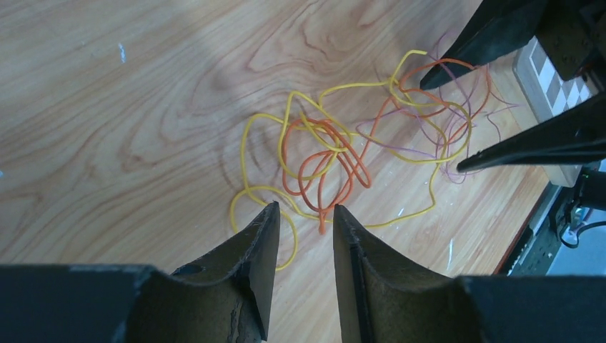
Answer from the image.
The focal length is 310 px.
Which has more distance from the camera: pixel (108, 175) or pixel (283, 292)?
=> pixel (283, 292)
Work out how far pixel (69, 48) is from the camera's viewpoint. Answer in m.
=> ~0.119m
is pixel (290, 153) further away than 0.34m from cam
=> no
